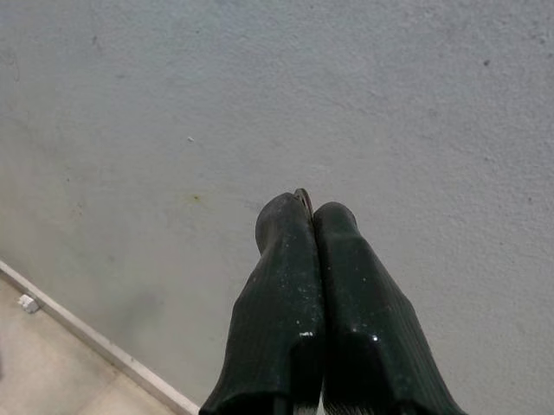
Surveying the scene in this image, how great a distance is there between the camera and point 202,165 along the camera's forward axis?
0.997 feet

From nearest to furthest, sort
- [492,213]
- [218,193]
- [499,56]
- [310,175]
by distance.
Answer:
1. [499,56]
2. [492,213]
3. [310,175]
4. [218,193]

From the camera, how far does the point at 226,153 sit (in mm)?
283

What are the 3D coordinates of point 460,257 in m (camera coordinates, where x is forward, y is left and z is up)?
(0.225, -0.117, -0.036)

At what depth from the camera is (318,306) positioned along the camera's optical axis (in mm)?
61

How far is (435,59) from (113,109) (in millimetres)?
278

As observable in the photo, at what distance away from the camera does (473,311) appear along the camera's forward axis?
0.790 feet

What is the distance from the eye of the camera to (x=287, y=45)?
21.3 cm

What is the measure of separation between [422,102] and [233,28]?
12.7 cm

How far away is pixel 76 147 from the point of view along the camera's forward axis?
0.396 m

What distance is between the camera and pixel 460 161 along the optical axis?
0.196 metres

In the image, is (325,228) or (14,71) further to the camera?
(14,71)

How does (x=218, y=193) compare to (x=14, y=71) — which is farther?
(x=14, y=71)

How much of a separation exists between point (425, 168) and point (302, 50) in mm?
102

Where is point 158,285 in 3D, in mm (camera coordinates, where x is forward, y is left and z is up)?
(471, 161, -113)

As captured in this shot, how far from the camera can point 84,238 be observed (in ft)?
1.700

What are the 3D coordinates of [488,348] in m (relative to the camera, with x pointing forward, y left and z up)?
(0.249, -0.151, -0.105)

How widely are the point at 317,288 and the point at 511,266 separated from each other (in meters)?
0.201

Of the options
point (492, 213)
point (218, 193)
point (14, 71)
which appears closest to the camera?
point (492, 213)

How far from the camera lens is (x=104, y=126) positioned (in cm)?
34.9

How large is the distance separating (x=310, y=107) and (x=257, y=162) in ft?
0.216

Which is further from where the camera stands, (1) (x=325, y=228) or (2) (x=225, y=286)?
(2) (x=225, y=286)

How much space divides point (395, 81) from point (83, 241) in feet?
1.663
